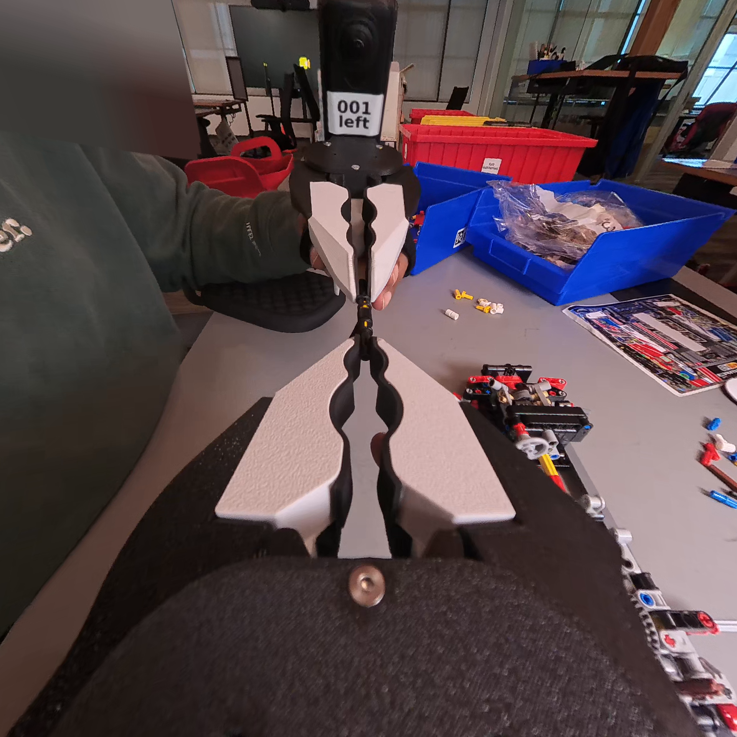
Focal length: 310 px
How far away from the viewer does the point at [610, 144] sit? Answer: 251.7 centimeters
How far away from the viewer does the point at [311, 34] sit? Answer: 423.5 centimeters
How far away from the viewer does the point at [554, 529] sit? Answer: 6.1 centimeters
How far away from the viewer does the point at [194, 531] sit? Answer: 6.1 centimeters
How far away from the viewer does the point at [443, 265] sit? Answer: 51.9 centimeters
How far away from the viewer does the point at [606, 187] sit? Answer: 56.2 centimeters
